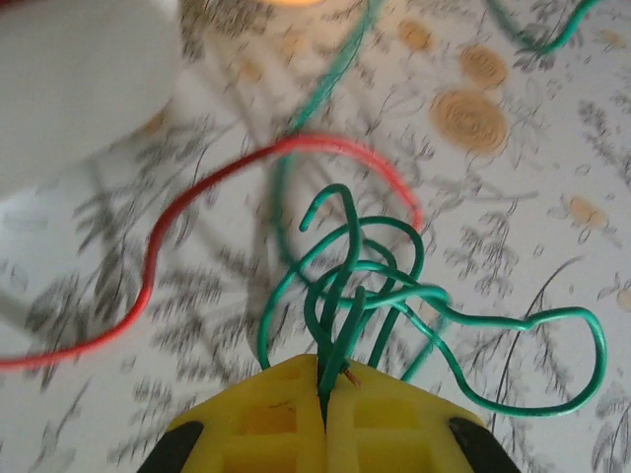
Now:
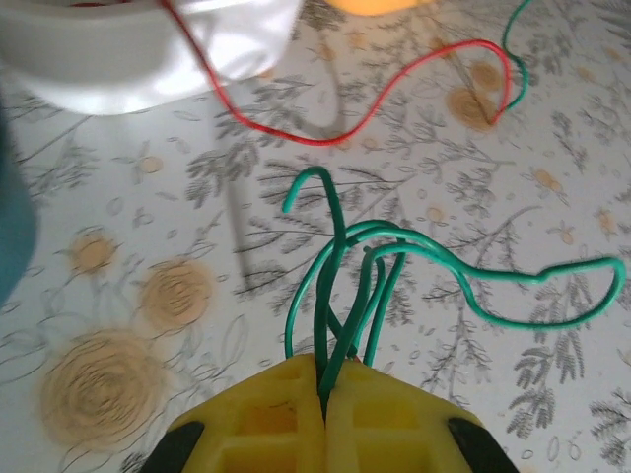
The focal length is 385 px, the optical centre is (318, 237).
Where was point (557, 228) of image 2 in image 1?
[610, 287]
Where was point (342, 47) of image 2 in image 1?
[272, 58]
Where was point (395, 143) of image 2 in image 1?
[363, 201]
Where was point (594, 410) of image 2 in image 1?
out of view
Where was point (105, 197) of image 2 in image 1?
out of view
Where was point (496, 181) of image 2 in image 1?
[515, 230]
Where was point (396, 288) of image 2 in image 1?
hidden
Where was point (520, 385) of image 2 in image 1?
out of view
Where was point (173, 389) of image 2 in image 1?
out of view
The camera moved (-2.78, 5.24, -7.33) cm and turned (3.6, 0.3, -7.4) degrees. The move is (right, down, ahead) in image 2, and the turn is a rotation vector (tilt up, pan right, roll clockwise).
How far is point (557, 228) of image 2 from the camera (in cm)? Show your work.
Match in image 1: (610, 287)
Lens distortion: small
Without the rotation = (610, 287) rotated by (-3.6, -0.3, 7.4) degrees = (600, 349)
Disparity in y = 349 − 228 = 121 px
Pixels from centre = 349 − 237 = 112 px
Depth = (focal length × move down − pixels from centre × move ahead) ÷ disparity = (385 × 5.24 − 112 × (-7.33)) ÷ 121 = (2017.4 − (-820.96)) ÷ 121 = 2838.36 ÷ 121 = 23.5 cm
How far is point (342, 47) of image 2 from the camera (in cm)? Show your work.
Match in image 1: (272, 58)
Lens distortion: small
Without the rotation = (272, 58) rotated by (-3.6, -0.3, 7.4) degrees = (293, 82)
Disparity in x = 293 − 342 = -49 px
Pixels from centre = 293 − 318 = -25 px
Depth = (focal length × move right − pixels from centre × move ahead) ÷ disparity = (385 × (-2.78) − (-25) × (-7.33)) ÷ (-49) = (-1070.3 − 183.25) ÷ (-49) = -1253.55 ÷ (-49) = 25.6 cm
